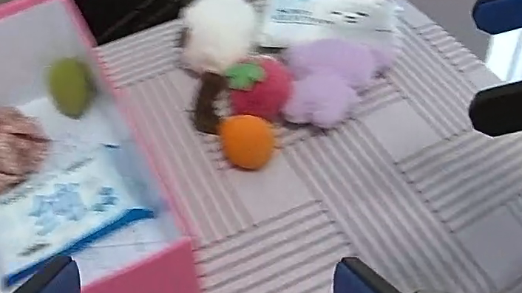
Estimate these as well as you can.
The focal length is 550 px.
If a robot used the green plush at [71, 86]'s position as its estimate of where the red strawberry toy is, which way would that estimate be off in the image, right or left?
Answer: left
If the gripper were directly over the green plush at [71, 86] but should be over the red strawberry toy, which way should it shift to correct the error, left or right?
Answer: right
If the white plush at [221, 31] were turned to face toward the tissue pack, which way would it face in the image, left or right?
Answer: left
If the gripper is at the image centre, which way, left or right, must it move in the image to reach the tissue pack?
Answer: left
